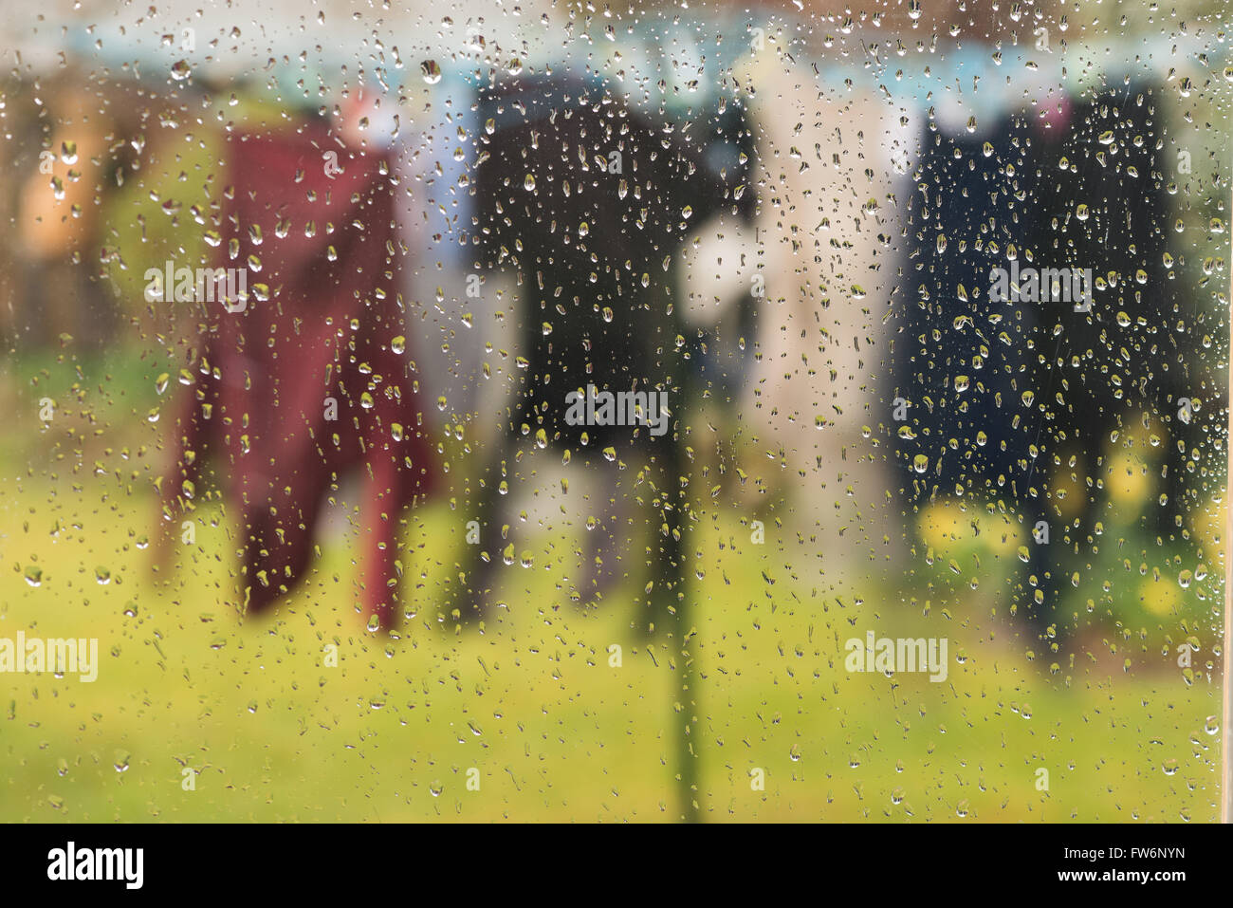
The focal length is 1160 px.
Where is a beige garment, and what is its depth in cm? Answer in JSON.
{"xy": [825, 303], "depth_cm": 188.6}
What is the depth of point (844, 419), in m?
1.90
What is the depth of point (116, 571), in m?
1.90
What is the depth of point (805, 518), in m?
1.91
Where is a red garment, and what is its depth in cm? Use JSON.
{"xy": [306, 362], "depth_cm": 188.0}
